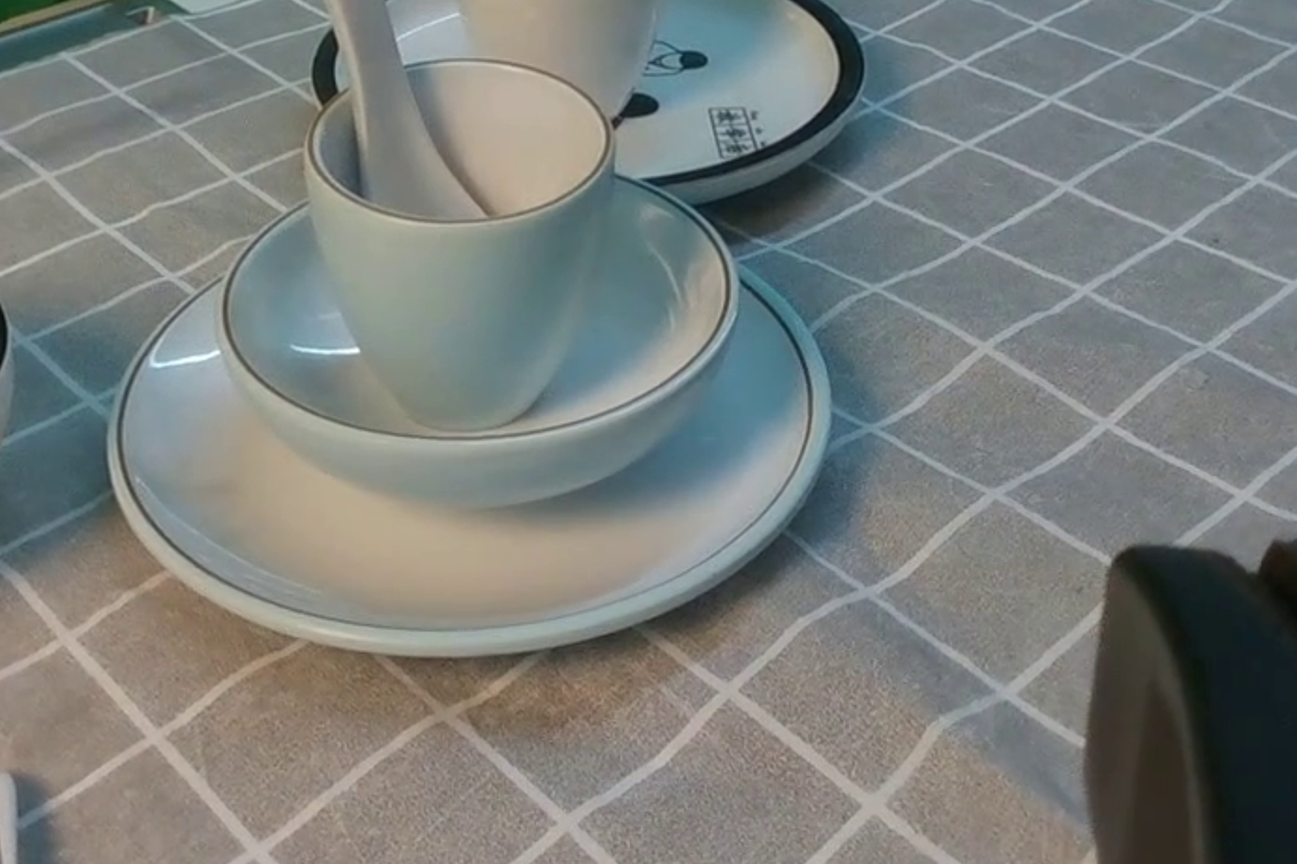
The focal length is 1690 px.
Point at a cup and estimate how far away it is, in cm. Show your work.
Location: (460, 293)
Opposite edges: (319, 245), (598, 245)
Span in pixels = 598 − 319 = 279 px
Physical span ≈ 6.4 cm
Depth = focal length × physical span ÷ span in pixels = 1690 × 6.4 ÷ 279 = 38.8 cm
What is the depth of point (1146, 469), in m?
0.430
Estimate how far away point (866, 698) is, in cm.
35.9
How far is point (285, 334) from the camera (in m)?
0.423
